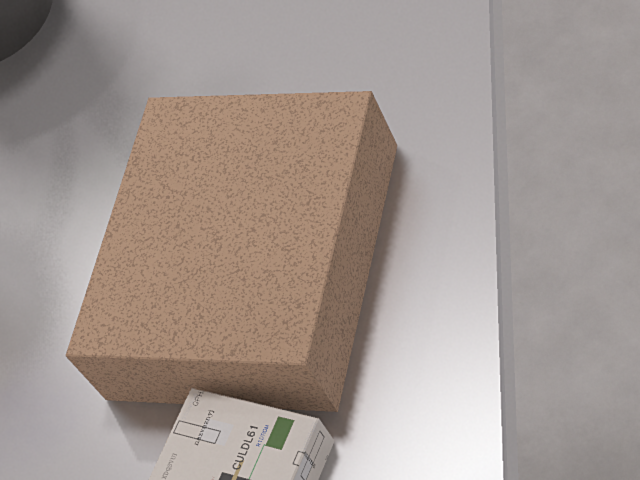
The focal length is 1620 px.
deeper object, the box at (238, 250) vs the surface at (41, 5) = The surface at (41, 5).
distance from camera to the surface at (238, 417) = 32.5 in.
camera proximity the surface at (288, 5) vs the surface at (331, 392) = The surface at (331, 392).
